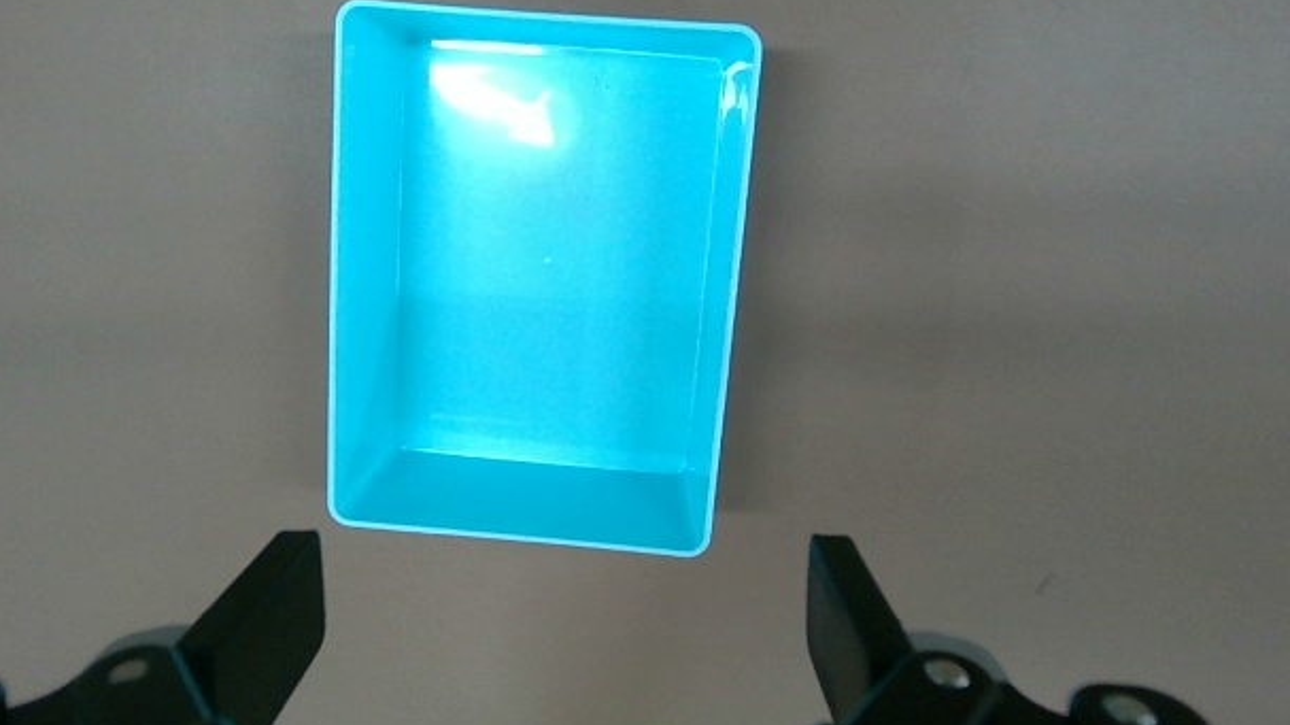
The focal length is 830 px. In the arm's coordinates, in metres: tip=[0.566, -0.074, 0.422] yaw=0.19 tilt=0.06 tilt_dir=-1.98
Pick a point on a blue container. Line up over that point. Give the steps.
Blue container: at (540, 171)
Spot straight below the gripper: (622, 275)
Offset right in the picture ~ -0.056 m
Offset up in the picture ~ 0.076 m
Picture right, in the arm's axes = (cos(yaw), sin(yaw)) = (cos(0.19), sin(0.19)) = (0.982, 0.189)
Picture up, in the arm's axes = (-sin(yaw), cos(yaw)) = (-0.189, 0.982)
Move = offset right * picture right + offset up * picture up = -0.056 * (0.982, 0.189) + 0.076 * (-0.189, 0.982) = (-0.069, 0.064) m
Target = tip + move = (0.566, -0.074) + (-0.069, 0.064) = (0.497, -0.010) m
Length of the move = sqrt((-0.069)**2 + 0.064**2) = 0.094 m
Lined up to begin with (within 0.02 m)? 0.094 >= 0.02, so no
